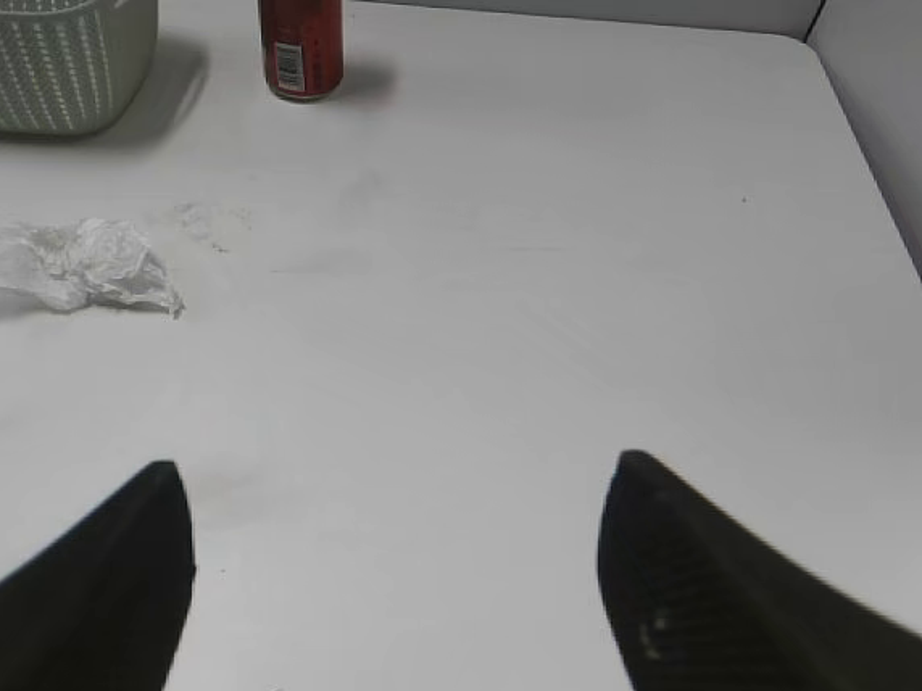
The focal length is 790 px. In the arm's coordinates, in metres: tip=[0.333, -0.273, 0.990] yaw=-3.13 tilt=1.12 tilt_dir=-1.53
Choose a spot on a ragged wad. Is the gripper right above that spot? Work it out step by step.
Ragged wad: pixel (70, 266)
Spot straight below the gripper: below the picture
Error right in the picture ≈ -0.182 m
Error up in the picture ≈ 0.253 m
Picture right, in the arm's axes = (cos(yaw), sin(yaw)) = (cos(-3.13), sin(-3.13)) = (-1.000, -0.012)
Picture up, in the arm's axes = (-sin(yaw), cos(yaw)) = (0.012, -1.000)
Move = error right × picture right + error up × picture up = -0.182 × (-1.000, -0.012) + 0.253 × (0.012, -1.000) = (0.185, -0.251) m
Goal = tip + move = (0.333, -0.273) + (0.185, -0.251) = (0.518, -0.524) m
Length of the move = √(0.185² + (-0.251)²) = 0.312 m
Lined up (within 0.02 m)? 0.312 ≥ 0.02, so no
